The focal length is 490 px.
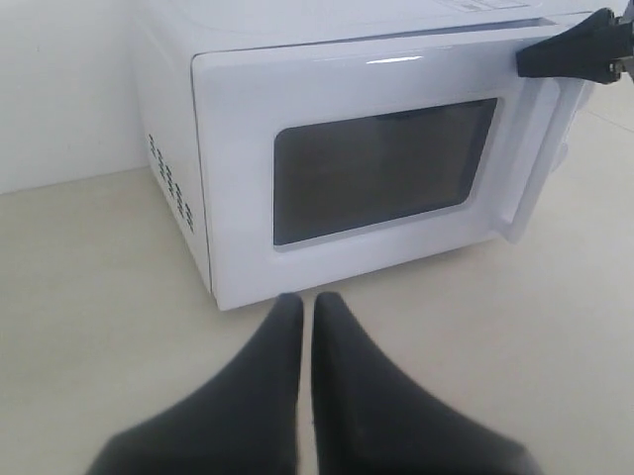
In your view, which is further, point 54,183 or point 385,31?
point 54,183

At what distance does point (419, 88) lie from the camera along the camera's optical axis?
1.277 feet

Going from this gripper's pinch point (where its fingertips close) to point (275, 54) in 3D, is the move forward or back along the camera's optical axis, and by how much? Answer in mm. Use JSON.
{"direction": "forward", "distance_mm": 209}

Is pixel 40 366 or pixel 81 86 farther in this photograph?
pixel 81 86

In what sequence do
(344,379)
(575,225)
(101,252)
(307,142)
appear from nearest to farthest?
(344,379) < (307,142) < (101,252) < (575,225)

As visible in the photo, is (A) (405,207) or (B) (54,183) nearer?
(A) (405,207)

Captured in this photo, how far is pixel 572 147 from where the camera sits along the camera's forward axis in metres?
0.768

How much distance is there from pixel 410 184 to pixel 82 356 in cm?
32.8

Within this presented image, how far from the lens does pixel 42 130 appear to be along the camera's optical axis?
56.4 cm

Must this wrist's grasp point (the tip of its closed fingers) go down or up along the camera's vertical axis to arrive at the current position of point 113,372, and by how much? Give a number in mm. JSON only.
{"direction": "down", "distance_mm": 97}

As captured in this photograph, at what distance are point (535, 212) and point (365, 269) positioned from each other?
26.1cm

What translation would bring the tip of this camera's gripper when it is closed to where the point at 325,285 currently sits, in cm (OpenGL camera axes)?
(0.9, -3.9, -37.5)

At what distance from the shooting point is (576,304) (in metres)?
0.490

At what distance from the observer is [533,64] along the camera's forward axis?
39.0 centimetres

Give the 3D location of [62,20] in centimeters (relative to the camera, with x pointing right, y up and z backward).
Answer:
(-26.1, 20.3, -51.0)

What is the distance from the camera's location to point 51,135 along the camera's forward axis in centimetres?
57.2

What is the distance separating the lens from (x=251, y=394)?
0.071 meters

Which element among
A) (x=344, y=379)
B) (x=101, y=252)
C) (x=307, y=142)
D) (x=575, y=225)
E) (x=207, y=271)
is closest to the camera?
(x=344, y=379)

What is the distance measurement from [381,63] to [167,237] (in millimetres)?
319

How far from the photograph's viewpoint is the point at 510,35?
400mm

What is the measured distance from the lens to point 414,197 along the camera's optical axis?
1.571 ft

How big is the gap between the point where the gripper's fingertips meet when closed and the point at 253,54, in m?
0.253

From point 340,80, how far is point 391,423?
0.316 m

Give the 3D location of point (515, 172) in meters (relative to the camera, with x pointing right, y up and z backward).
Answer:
(0.199, 0.043, -0.487)

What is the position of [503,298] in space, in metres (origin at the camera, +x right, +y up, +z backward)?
(0.189, -0.083, -0.492)

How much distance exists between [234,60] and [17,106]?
1.146 ft

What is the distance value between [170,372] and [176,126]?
0.205 metres
